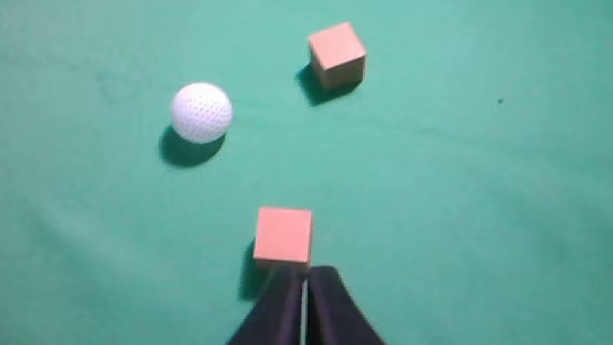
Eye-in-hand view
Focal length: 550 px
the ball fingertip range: 24 cm
